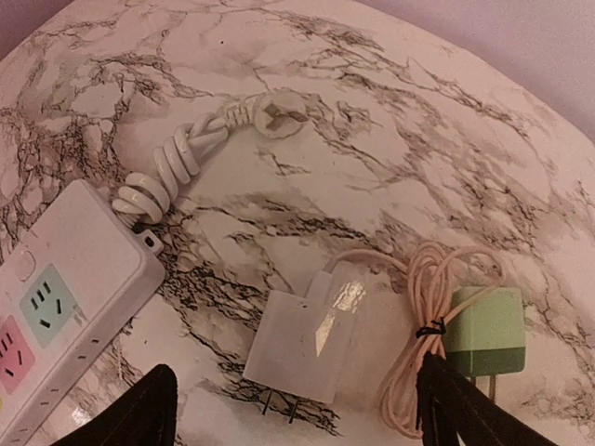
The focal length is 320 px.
(1) From the camera's view, the white plug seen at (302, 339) is on which side of the power strip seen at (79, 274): left or right?
1) right
2) left
Solution: 1) right
(2) After rotating this photo by 360 degrees, is the white plug to the right or left of the power strip?
1) right
2) left
Solution: 1) right
